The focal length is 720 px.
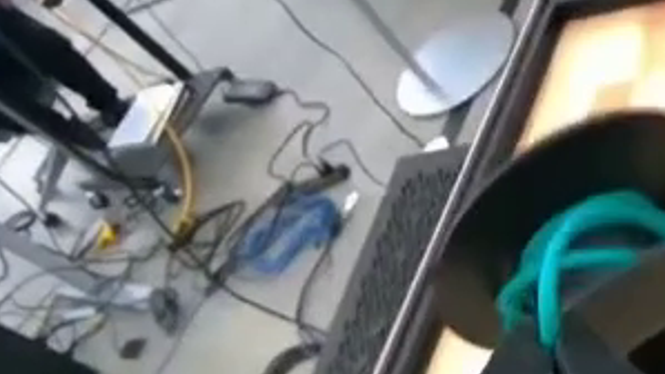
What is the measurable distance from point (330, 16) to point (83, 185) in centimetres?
124.3

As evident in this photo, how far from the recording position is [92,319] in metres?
2.583

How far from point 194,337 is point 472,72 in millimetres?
1080

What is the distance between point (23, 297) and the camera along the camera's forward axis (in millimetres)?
2753

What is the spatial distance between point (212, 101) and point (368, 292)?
2334 millimetres

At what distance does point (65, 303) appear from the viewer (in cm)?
271.5

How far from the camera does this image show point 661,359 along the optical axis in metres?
0.129

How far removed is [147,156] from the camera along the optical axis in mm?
2823

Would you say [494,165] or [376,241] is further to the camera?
[376,241]

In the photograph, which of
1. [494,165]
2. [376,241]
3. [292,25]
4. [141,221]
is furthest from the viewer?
[292,25]

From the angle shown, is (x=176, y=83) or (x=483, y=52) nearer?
(x=483, y=52)

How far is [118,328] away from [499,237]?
8.088 ft

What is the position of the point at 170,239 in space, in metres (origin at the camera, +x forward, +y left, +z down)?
(2.590, 0.530, 0.181)

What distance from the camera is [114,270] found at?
275.5 cm

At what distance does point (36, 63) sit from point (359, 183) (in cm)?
139.1

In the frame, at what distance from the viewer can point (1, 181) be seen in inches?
131.15

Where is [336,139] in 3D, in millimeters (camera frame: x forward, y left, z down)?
(2281, -23, -145)

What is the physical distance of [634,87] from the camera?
45.9cm

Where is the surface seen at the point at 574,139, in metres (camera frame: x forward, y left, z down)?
(0.130, -0.045, -0.009)

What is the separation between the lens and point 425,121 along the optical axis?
6.650 feet

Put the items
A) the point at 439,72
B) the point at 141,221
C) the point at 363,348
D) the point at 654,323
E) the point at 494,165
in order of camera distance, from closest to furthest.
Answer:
the point at 654,323 → the point at 494,165 → the point at 363,348 → the point at 439,72 → the point at 141,221

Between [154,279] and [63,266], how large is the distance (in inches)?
12.92

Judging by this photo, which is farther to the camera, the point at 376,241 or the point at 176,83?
the point at 176,83
